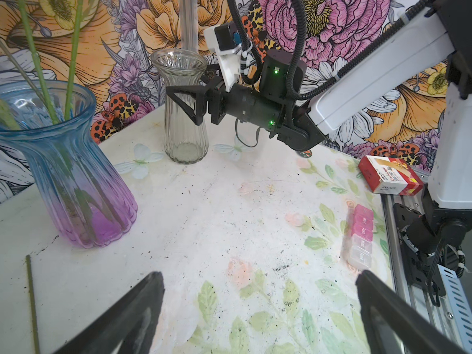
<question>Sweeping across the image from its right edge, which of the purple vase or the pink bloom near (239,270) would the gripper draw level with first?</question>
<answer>the pink bloom</answer>
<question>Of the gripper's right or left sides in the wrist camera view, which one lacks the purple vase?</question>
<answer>right</answer>
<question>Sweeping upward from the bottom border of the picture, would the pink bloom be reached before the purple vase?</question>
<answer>yes</answer>
